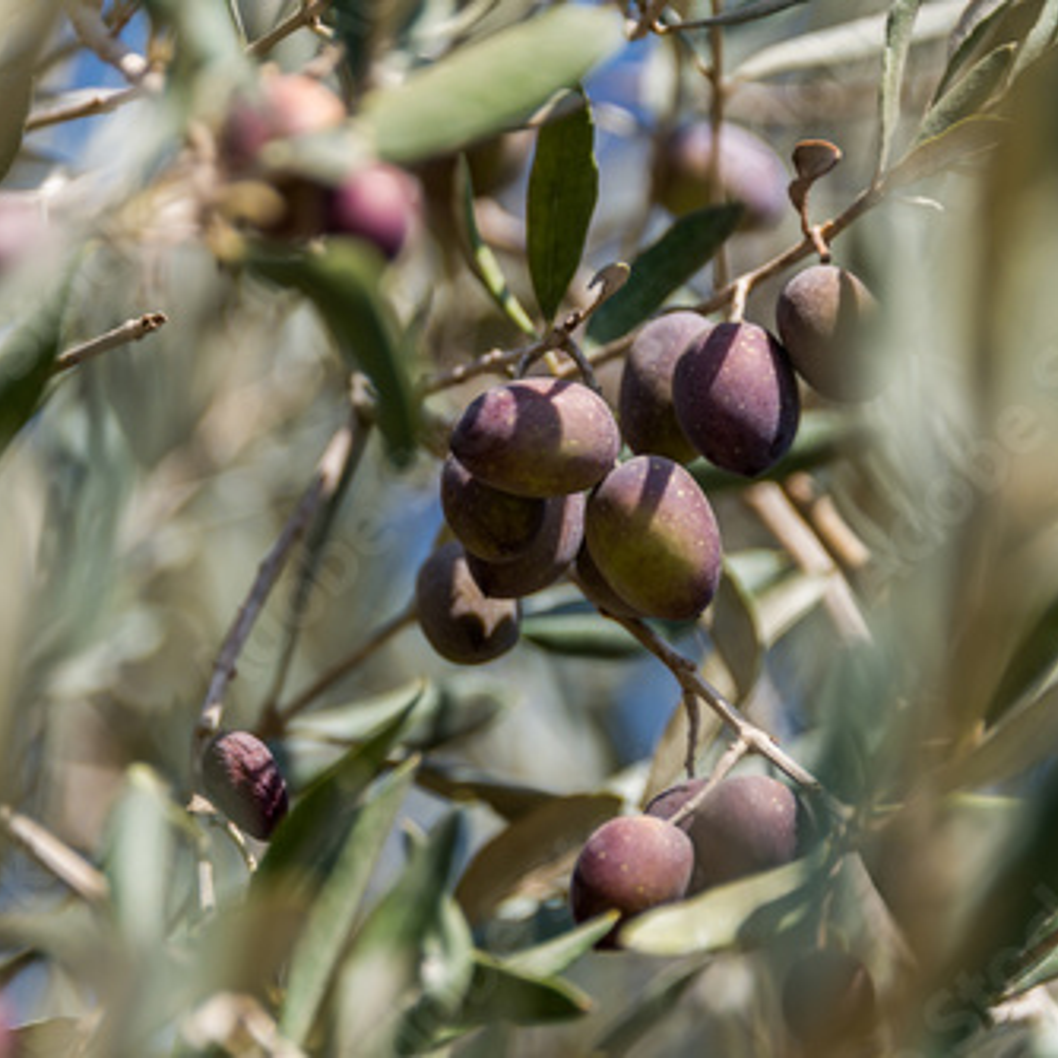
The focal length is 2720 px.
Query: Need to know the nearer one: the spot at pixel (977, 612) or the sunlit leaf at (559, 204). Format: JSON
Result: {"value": "spot at pixel (977, 612)"}
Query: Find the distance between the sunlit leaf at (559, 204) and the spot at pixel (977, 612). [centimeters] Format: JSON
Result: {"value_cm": 14.8}
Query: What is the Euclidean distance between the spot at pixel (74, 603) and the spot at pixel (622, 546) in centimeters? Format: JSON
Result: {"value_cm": 8.6}
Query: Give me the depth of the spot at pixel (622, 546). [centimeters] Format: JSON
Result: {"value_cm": 36.3}
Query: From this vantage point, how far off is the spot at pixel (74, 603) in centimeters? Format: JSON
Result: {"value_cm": 39.8}
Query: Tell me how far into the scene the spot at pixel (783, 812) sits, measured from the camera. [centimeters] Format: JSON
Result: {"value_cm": 34.9}
